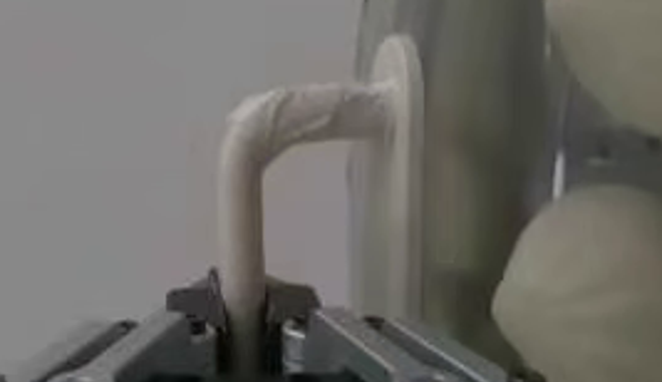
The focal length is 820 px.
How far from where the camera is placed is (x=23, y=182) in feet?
1.51

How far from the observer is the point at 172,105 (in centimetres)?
49.0

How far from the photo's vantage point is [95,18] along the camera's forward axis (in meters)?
0.49

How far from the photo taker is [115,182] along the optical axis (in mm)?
476

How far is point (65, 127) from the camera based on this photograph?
18.60 inches

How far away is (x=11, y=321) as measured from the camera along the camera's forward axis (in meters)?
0.45
